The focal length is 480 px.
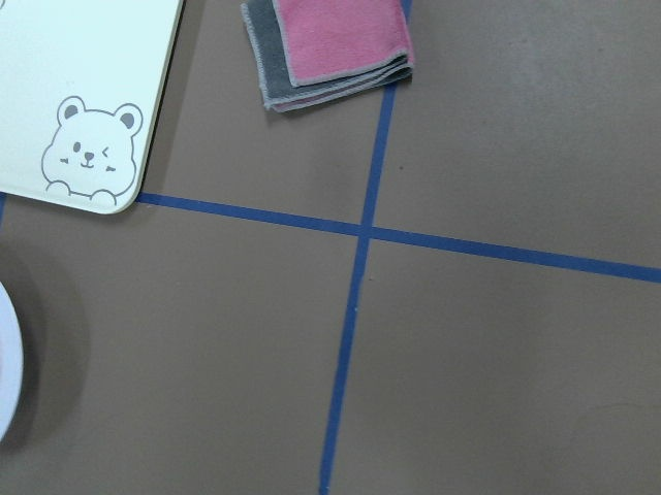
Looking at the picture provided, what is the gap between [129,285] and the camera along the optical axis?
0.45 meters

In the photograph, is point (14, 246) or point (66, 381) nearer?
point (66, 381)

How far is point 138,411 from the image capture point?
0.43 meters

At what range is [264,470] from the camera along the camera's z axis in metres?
0.40

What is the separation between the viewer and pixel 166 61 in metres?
0.43

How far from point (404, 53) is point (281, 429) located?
0.32 m

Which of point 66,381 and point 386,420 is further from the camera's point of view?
point 66,381

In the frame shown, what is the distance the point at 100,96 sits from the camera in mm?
437

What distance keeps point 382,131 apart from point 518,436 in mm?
260

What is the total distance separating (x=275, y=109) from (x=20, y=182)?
255 millimetres

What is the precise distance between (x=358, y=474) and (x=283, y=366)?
106 mm

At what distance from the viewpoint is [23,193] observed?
0.45 m

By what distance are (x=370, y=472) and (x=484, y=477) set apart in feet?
0.29

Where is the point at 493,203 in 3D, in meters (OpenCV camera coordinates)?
(0.128, -0.033, 0.377)

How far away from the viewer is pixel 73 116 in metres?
0.44

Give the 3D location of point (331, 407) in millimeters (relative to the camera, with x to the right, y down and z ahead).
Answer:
(0, 134, 393)

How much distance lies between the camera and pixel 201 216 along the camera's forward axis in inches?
17.10

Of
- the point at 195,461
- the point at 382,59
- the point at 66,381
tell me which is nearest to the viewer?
the point at 382,59

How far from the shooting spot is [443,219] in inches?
15.22

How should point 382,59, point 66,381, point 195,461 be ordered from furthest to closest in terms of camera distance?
point 66,381, point 195,461, point 382,59

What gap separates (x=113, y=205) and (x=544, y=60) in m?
0.38

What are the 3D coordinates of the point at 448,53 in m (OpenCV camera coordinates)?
(0.097, -0.159, 0.392)

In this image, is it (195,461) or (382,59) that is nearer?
(382,59)
